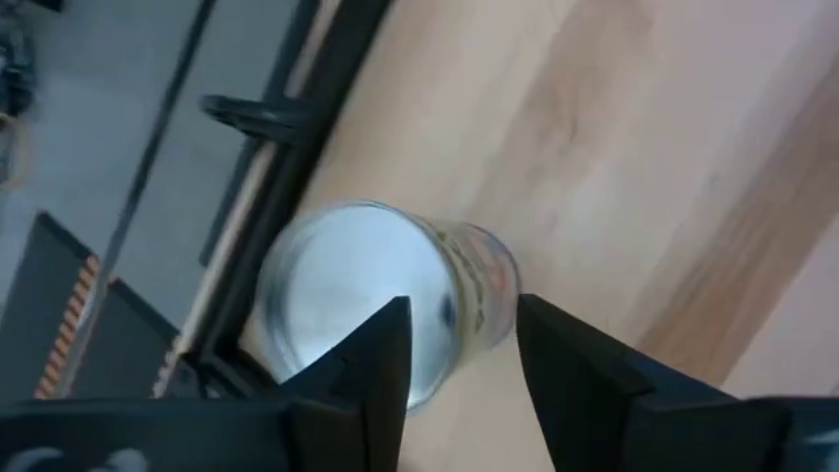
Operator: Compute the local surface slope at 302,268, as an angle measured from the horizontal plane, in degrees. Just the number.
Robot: 8
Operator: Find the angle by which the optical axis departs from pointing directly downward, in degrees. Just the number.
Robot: 24
